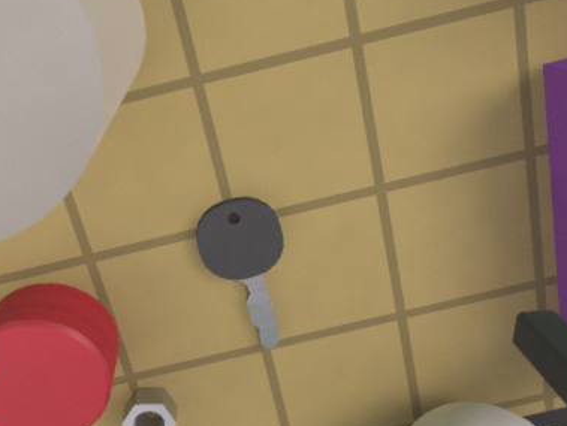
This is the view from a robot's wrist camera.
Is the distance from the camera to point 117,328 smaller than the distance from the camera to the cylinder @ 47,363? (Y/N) N
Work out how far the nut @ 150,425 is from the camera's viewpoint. That's 19.8 cm.
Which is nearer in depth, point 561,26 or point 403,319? Point 561,26 is in front.
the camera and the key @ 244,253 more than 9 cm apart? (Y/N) Y
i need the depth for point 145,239 Close to 17.3 cm.
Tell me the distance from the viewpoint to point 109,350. Estimated at 17.0 cm.
